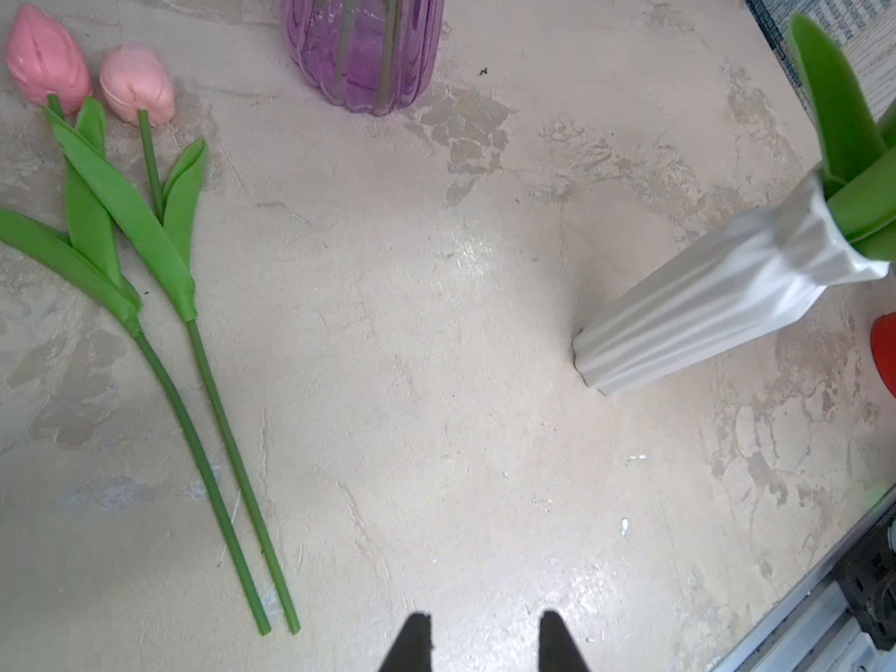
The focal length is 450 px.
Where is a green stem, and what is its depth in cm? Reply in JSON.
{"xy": [194, 331], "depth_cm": 25.1}
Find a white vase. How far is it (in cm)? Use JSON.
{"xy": [750, 276], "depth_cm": 21.3}
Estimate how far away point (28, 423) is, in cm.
21.9
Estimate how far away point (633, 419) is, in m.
0.352
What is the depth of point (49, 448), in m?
0.219
